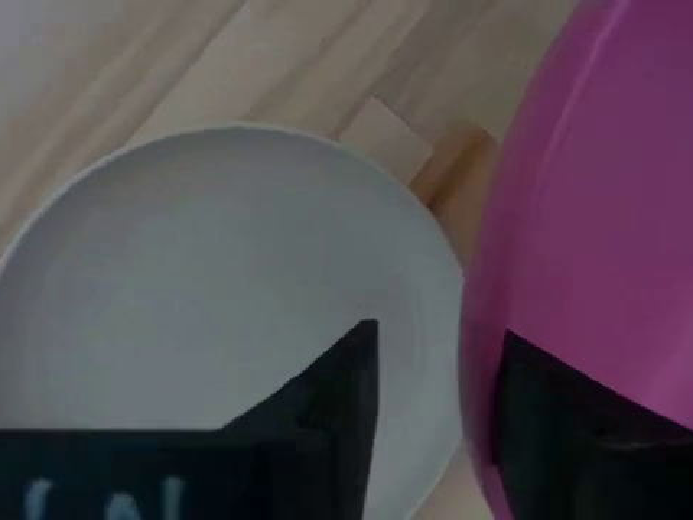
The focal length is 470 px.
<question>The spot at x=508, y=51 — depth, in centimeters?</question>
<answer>24.5</answer>
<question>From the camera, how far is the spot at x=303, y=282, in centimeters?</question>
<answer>22.9</answer>
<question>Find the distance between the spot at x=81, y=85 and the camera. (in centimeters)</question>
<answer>21.0</answer>
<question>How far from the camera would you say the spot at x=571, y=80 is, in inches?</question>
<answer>3.2</answer>
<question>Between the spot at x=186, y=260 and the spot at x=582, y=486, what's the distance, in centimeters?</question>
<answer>19.4</answer>
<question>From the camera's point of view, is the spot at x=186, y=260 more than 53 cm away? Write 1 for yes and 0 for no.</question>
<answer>0</answer>
